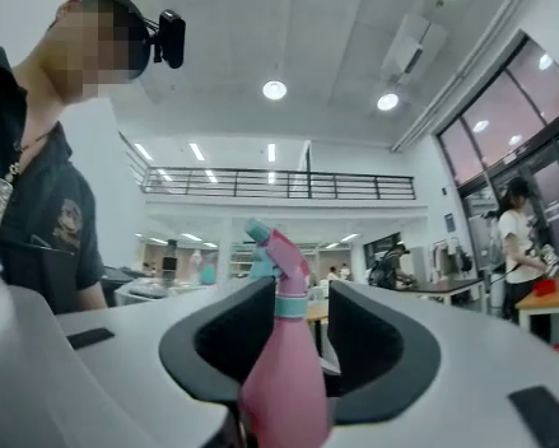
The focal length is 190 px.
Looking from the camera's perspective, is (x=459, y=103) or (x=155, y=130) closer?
(x=459, y=103)

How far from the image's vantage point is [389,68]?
2.538 meters

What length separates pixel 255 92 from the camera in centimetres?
340.5

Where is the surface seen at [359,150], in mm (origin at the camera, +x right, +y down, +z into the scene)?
(2045, -1834, 4371)

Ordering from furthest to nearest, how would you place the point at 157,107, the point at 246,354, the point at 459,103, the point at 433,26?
the point at 157,107 → the point at 459,103 → the point at 433,26 → the point at 246,354

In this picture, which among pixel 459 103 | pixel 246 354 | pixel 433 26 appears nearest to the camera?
pixel 246 354

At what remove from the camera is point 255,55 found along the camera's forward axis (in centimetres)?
265.5

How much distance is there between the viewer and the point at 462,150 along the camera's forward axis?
272.1 centimetres

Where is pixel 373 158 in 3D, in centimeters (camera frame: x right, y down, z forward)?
(240.3, -162.3, 432.2)

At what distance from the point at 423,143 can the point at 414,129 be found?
0.450 meters

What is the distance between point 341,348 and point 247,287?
0.197 ft

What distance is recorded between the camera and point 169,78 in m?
3.028

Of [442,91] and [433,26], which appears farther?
[442,91]

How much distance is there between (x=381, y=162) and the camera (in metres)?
4.309

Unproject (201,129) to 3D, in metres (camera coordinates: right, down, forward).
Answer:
(-1.787, -2.037, 3.834)

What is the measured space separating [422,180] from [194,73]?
5675 mm

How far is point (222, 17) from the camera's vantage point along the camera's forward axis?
6.506ft

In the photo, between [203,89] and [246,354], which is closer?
[246,354]

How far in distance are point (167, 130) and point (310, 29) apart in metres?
3.677

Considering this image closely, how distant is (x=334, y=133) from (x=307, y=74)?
1.562m

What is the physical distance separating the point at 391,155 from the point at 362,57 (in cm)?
268.5

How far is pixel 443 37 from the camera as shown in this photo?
1578 millimetres

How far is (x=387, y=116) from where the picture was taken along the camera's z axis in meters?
3.735
